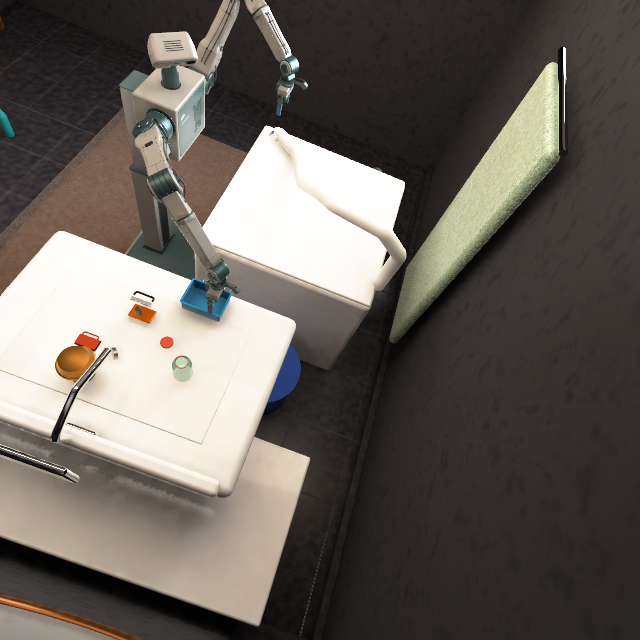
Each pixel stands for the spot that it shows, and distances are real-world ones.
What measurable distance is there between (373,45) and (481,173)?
2.01 m

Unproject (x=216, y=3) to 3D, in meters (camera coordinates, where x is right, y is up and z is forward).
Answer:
(-0.847, 2.589, 3.501)

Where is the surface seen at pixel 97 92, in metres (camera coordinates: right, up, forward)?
(-1.901, 1.944, 3.657)

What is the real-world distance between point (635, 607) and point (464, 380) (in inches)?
38.92

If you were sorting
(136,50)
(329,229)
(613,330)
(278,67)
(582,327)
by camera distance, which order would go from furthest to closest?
(136,50), (278,67), (329,229), (582,327), (613,330)

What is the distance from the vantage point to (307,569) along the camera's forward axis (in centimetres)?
231.9

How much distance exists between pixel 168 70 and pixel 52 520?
1851 millimetres

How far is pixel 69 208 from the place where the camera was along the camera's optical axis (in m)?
3.04

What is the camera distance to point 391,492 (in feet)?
6.45

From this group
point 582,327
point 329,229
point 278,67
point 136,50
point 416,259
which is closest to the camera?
point 582,327

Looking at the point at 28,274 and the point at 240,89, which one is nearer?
the point at 28,274

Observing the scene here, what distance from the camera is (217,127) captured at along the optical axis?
12.427ft

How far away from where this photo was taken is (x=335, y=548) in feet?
7.64

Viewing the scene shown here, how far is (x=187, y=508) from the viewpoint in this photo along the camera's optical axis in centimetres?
181.8

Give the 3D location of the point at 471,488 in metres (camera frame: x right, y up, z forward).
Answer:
(0.467, -0.520, 1.320)

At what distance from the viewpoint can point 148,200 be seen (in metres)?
2.35

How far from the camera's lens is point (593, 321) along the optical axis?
1065mm

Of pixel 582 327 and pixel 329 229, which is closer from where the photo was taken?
pixel 582 327

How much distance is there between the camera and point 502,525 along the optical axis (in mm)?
1109

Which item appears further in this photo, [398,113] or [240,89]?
[240,89]

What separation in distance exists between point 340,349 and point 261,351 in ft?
2.61

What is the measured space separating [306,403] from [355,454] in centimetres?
44.1

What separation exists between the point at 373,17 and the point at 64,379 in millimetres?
3304
